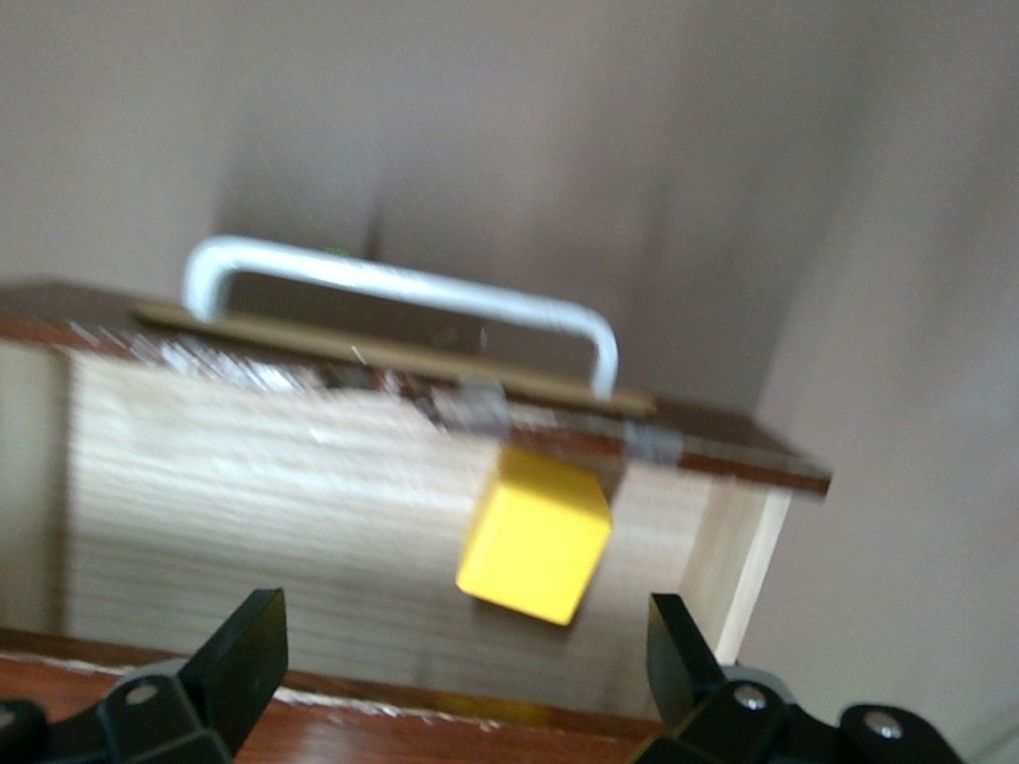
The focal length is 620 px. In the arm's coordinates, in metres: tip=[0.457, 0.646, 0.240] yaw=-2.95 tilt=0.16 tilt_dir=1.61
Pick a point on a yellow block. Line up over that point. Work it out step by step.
Yellow block: pixel (538, 529)
Where the gripper would land: (493, 437)
Gap right in the picture ≈ 0.021 m
Gap up in the picture ≈ -0.029 m
Picture right, in the arm's axes = (cos(yaw), sin(yaw)) = (cos(-2.95), sin(-2.95)) = (-0.982, -0.190)
Picture up, in the arm's axes = (-sin(yaw), cos(yaw)) = (0.190, -0.982)
Move = gap right × picture right + gap up × picture up = 0.021 × (-0.982, -0.190) + (-0.029) × (0.190, -0.982) = (-0.026, 0.024) m
New position = tip + move = (0.457, 0.646) + (-0.026, 0.024) = (0.431, 0.670) m
Length of the move = √((-0.026)² + 0.024²) = 0.035 m
Lined up already (within 0.02 m)? 0.035 ≥ 0.02, so no
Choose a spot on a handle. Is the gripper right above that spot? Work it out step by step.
Handle: pixel (217, 258)
Where the gripper would land: (493, 437)
Gap right in the picture ≈ -0.102 m
Gap up in the picture ≈ 0.086 m
Picture right, in the arm's axes = (cos(yaw), sin(yaw)) = (cos(-2.95), sin(-2.95)) = (-0.982, -0.190)
Picture up, in the arm's axes = (-sin(yaw), cos(yaw)) = (0.190, -0.982)
Move = gap right × picture right + gap up × picture up = -0.102 × (-0.982, -0.190) + 0.086 × (0.190, -0.982) = (0.117, -0.065) m
New position = tip + move = (0.457, 0.646) + (0.117, -0.065) = (0.574, 0.581) m
Length of the move = √(0.117² + (-0.065)²) = 0.134 m
Lined up (within 0.02 m)? 0.134 ≥ 0.02, so no
